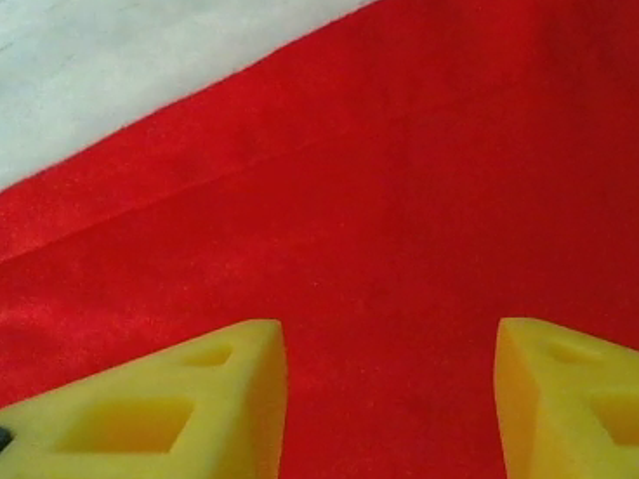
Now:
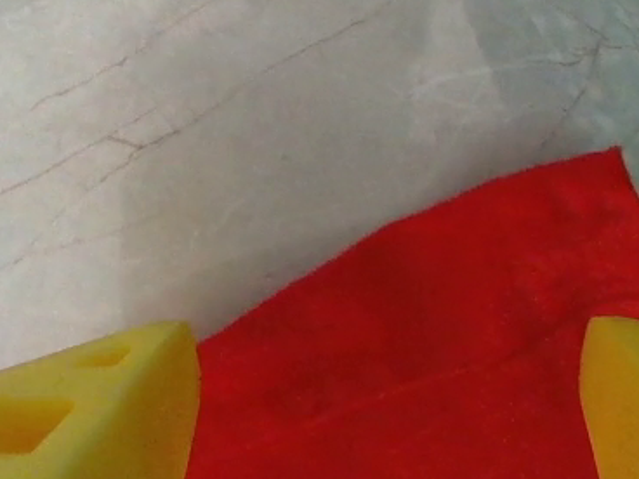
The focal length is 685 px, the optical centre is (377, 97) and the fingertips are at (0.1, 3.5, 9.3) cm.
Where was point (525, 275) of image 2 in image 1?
[557, 1]
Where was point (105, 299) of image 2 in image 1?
[245, 13]
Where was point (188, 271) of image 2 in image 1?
out of view
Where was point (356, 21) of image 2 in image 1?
out of view
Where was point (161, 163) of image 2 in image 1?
out of view
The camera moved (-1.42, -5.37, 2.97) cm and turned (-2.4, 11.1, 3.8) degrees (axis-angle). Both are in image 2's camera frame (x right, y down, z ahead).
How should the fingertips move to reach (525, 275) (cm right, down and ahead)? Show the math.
Match in image 1: (557, 1)
Lens distortion: small
With the camera's turn undone = (557, 1) rotated by (2.4, -11.1, -3.8) degrees = (414, -32)
Shift in y = -32 - 275 = -307 px
Pixels from centre = -32 - 97 = -129 px
Depth = (focal length * move down - pixels from centre * move ahead) / shift = (685 * (-5.37) - (-129) * 2.97) / (-307) = (-3678.45 - (-383.13)) / (-307) = -3295.32 / (-307) = 10.7 cm
Right of the camera = (x - centre x) * depth / focal length = (525 - 377) * 10.7 / 685 = 2.3 cm
Down from the camera = (y - centre y) * depth / focal length = (275 - 97) * 10.7 / 685 = 2.8 cm
Offset = (right, down, depth) - fingertips = (2.3, 2.8, 10.7) - (0.1, 3.5, 9.3) = (2.2, -0.7, 1.4) cm
Between the fingers? no
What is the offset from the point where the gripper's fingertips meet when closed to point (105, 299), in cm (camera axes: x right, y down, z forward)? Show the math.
Match in image 1: (245, 13)
Lens distortion: small
With the camera's turn undone = (245, 13) rotated by (2.4, -11.1, -3.8) degrees = (92, -8)
Shift in y = -8 - 299 = -307 px
Pixels from centre = -8 - 97 = -105 px
Depth = (focal length * move down - pixels from centre * move ahead) / shift = (685 * (-5.37) - (-105) * 2.97) / (-307) = (-3678.45 - (-311.85)) / (-307) = -3366.6 / (-307) = 11.0 cm
Right of the camera = (x - centre x) * depth / focal length = (105 - 377) * 11.0 / 685 = -4.4 cm
Down from the camera = (y - centre y) * depth / focal length = (299 - 97) * 11.0 / 685 = 3.2 cm
Offset = (right, down, depth) - fingertips = (-4.4, 3.2, 11.0) - (0.1, 3.5, 9.3) = (-4.5, -0.3, 1.7) cm
Between the fingers? no
